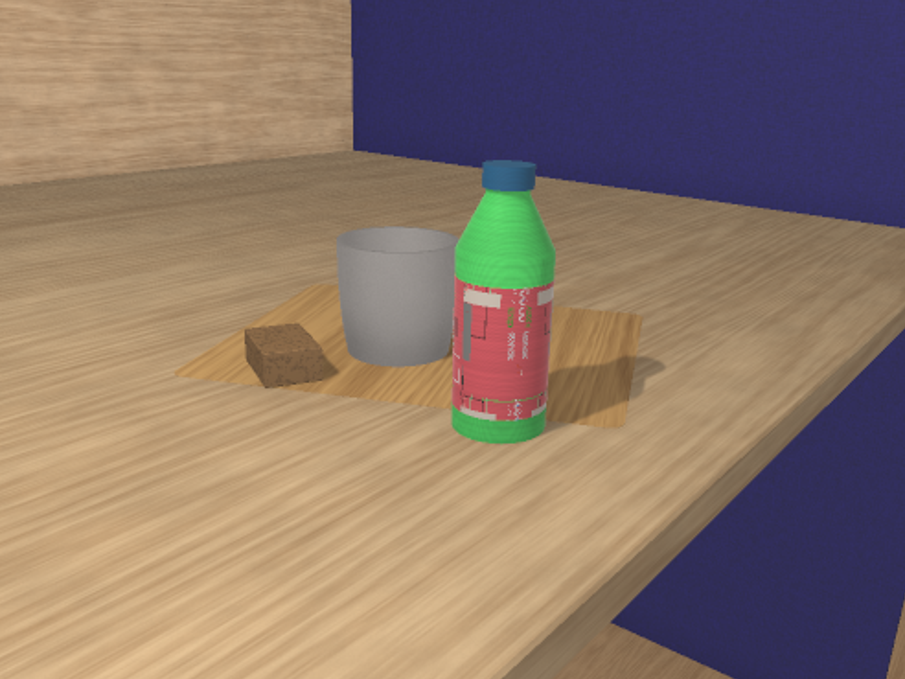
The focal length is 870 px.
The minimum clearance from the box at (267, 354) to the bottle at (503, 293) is 0.11 metres.
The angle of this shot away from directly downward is 71 deg.
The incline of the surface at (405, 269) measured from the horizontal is 89 deg.
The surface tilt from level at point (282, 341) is 1 deg.
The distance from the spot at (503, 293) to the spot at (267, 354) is 0.18 metres.
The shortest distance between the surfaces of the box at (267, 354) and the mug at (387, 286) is 0.03 metres.
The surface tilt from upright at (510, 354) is 0 deg.
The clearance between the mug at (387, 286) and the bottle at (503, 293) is 0.08 metres.
